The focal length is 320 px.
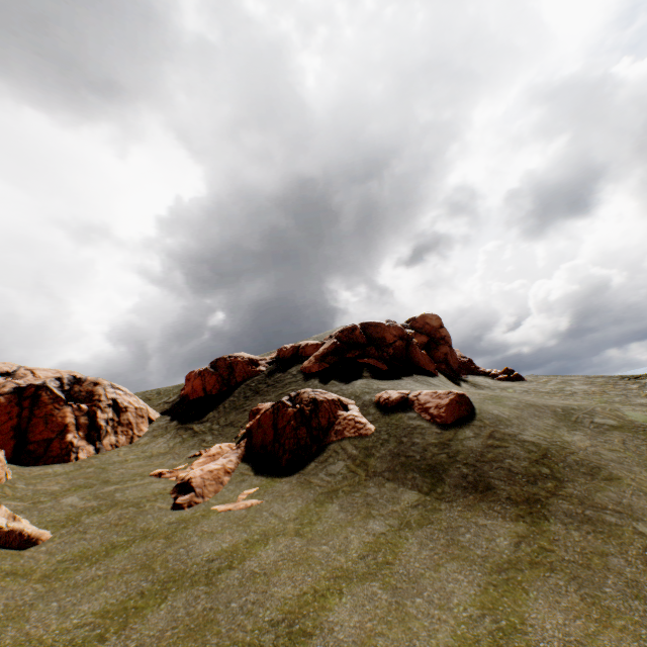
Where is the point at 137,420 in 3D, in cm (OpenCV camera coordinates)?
(-1363, 709, 2377)

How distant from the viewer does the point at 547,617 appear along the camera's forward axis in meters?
6.89

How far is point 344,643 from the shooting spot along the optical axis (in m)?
6.42

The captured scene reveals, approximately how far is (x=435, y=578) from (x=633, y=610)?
4.01 metres

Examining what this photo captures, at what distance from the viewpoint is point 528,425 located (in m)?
15.1

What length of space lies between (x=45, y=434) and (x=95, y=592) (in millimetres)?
14809

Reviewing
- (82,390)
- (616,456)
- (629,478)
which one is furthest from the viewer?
(82,390)

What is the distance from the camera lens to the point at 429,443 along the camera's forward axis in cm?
1434

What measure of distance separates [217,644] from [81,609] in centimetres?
372

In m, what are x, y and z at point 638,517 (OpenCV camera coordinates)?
(9.15, 5.62, 9.40)

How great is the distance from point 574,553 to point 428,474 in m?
4.85

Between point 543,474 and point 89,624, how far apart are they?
14.0 meters

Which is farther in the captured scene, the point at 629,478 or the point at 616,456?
the point at 616,456

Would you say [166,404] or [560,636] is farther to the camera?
[166,404]

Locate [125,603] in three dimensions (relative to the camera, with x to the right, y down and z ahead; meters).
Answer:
(-4.81, 6.80, 7.87)

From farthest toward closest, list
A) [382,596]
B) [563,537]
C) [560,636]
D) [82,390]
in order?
[82,390]
[563,537]
[382,596]
[560,636]

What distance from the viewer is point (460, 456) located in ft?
43.0

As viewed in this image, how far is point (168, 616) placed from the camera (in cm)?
744

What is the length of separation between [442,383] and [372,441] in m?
12.3

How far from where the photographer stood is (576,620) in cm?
679

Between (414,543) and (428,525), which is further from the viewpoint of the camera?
(428,525)

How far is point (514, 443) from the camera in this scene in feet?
44.0

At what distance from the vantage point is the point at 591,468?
38.7 ft
